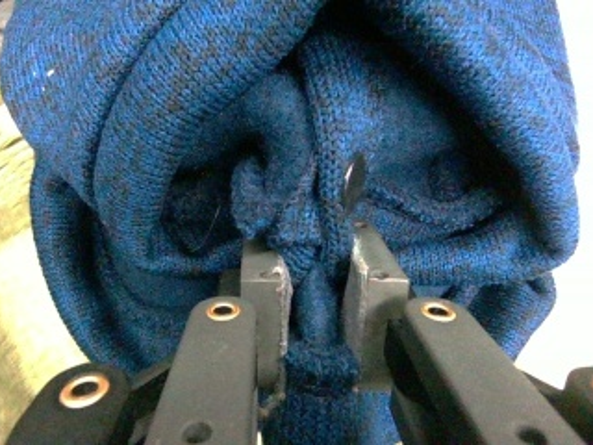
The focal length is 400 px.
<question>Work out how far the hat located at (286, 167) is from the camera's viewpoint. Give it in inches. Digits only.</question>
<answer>3.4</answer>
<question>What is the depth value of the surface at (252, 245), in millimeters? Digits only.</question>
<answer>89</answer>
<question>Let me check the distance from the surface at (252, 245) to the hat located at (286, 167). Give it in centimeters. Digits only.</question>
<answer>1.9</answer>
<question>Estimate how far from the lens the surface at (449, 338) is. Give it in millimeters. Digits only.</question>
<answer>66</answer>
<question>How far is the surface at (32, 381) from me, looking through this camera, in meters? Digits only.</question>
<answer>0.278</answer>
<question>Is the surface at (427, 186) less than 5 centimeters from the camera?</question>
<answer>nope</answer>
